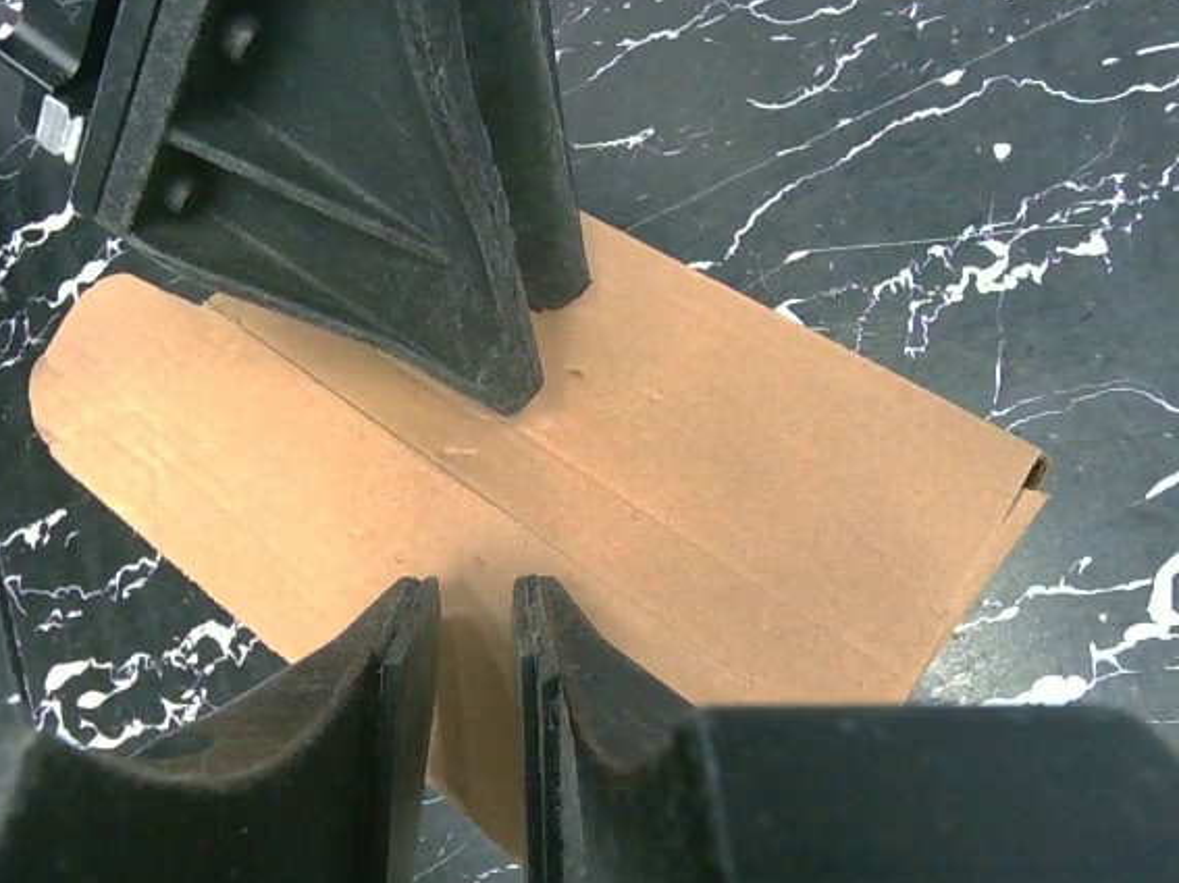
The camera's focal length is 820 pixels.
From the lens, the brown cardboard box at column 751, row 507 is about 164 mm away.
